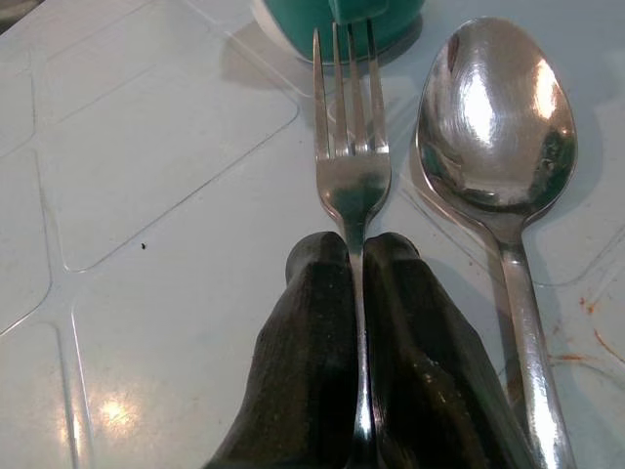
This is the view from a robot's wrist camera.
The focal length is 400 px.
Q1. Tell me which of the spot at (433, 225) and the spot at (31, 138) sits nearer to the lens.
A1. The spot at (433, 225).

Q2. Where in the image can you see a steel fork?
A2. (350, 166)

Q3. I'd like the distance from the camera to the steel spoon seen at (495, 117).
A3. 0.106 metres.

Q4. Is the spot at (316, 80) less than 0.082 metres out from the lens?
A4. No.

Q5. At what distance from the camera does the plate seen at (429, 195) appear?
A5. No plate visible.

